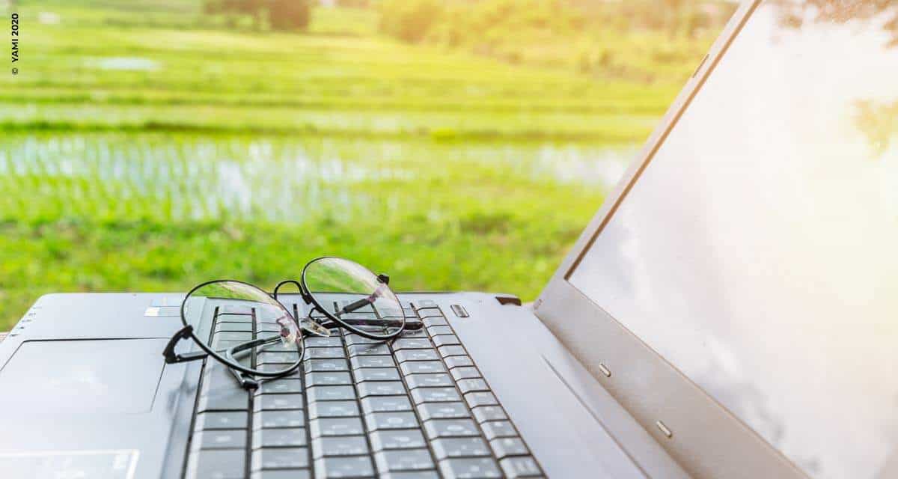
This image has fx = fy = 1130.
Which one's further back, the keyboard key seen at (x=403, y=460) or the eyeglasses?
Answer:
The eyeglasses.
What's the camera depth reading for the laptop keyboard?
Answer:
Roughly 0.391 m.
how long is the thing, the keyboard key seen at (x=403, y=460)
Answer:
Roughly 0.019 m.
